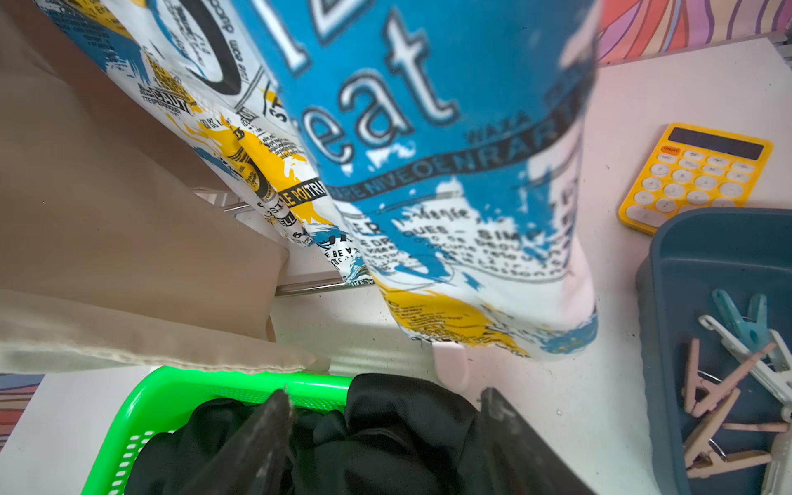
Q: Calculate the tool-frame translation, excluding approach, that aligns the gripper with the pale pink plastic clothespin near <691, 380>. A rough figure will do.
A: right by 0.26 m / down by 0.11 m
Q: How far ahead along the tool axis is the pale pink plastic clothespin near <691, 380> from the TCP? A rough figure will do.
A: roughly 0.10 m
